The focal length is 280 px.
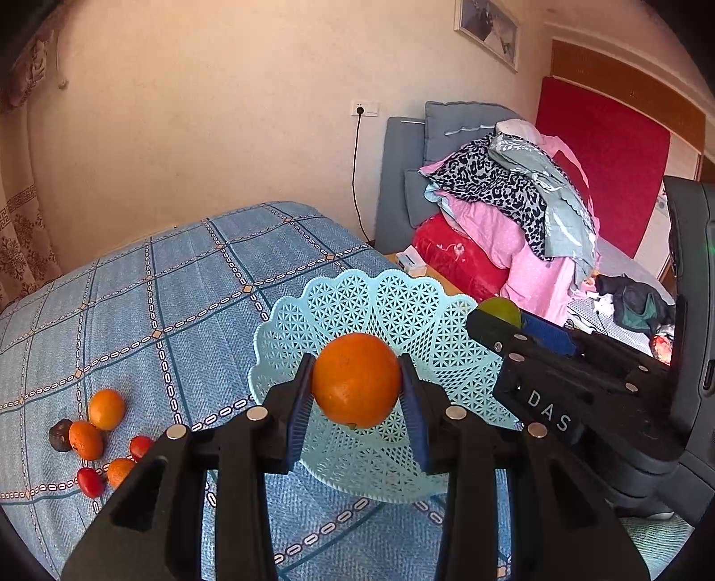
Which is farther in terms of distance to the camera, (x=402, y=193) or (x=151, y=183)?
(x=402, y=193)

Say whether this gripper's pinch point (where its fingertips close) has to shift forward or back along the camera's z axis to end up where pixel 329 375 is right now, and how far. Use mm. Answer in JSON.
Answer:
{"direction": "back", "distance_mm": 31}

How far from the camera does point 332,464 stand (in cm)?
14.8

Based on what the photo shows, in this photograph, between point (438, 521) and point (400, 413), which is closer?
point (438, 521)

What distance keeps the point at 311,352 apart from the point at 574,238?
3.608ft

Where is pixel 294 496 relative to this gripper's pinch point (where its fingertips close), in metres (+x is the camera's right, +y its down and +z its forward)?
(-0.044, 0.114, 0.027)

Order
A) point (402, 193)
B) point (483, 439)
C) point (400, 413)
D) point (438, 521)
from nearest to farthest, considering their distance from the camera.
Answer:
point (483, 439)
point (438, 521)
point (400, 413)
point (402, 193)

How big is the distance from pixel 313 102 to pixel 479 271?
1084mm

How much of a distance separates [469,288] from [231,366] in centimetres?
120.3

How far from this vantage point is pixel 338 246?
408 millimetres

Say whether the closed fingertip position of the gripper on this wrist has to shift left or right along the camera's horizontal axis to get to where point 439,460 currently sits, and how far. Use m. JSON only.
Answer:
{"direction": "right", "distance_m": 0.023}

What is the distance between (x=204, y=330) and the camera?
0.267 m

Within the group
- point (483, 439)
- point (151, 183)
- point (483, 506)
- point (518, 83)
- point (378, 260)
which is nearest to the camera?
point (483, 506)

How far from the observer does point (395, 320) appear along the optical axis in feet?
0.894

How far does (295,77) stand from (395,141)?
65.1 centimetres

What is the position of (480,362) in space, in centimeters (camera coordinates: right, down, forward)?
(11.2, 6.1, 22.1)

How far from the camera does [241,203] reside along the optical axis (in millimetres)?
1088

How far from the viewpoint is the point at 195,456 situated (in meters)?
0.059

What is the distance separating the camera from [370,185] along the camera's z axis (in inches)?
58.38

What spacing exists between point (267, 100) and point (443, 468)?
4.047 ft

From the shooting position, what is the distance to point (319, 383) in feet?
0.332

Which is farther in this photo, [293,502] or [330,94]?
[330,94]

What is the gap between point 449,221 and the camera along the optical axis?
51.45 inches

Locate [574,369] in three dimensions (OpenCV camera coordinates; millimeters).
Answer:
(84, 29, 77)

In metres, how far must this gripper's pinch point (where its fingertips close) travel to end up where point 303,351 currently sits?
0.112

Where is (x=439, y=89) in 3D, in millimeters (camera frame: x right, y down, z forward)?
(537, -1287, 1328)
